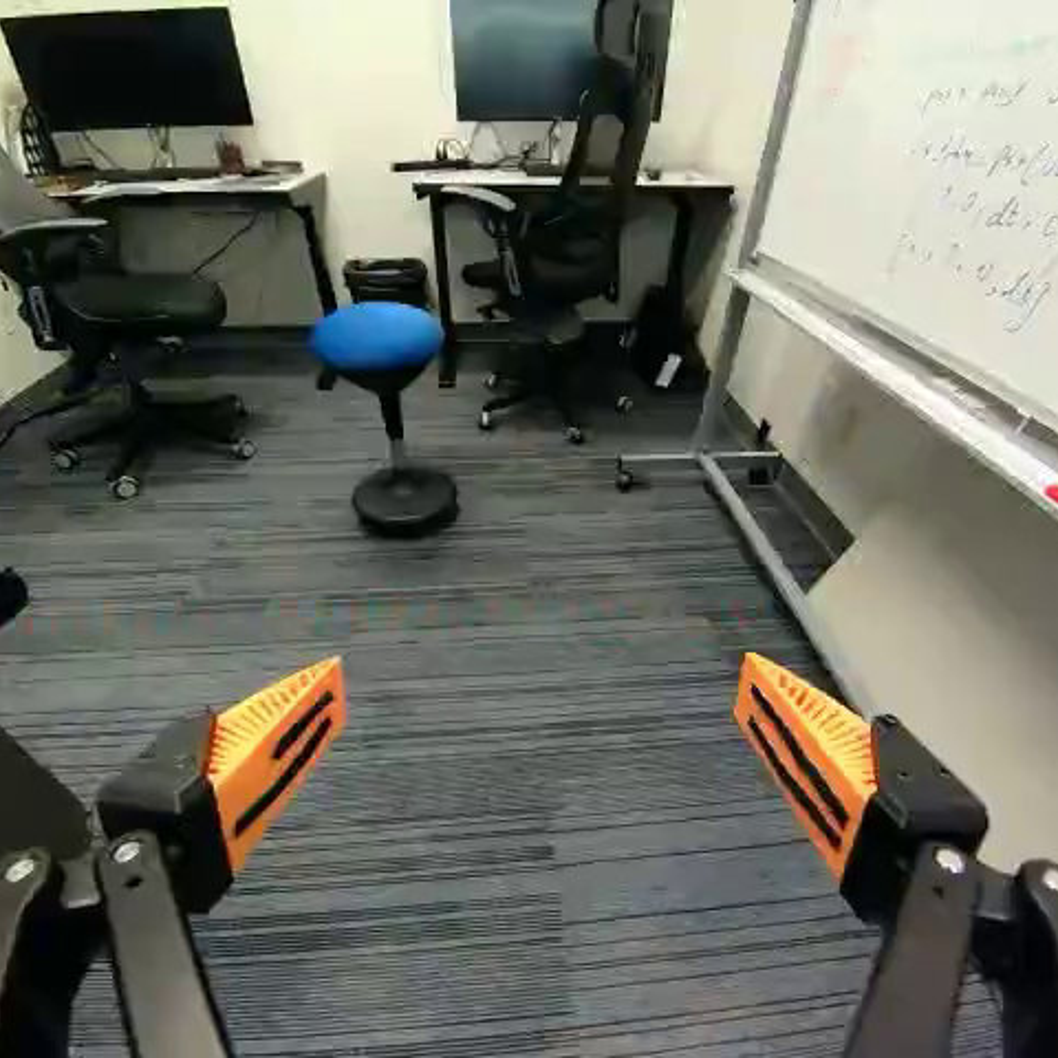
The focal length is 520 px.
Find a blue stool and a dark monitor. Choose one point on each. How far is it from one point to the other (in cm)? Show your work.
Blue stool: at (380, 342), depth: about 122.3 cm
Dark monitor: at (115, 67), depth: about 187.1 cm
Gap in the image plane: about 176.5 cm
Depth gap = 187.1 - 122.3 = 64.8 cm
Total distance = sqrt(gap in the image plane^2 + depth gap^2) = sqrt(176.5^2 + 64.8^2) = 188.0 cm
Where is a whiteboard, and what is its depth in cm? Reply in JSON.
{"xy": [997, 166], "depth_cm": 68.9}
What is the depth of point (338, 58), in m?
2.04
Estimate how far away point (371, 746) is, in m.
1.08
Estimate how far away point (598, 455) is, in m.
1.97
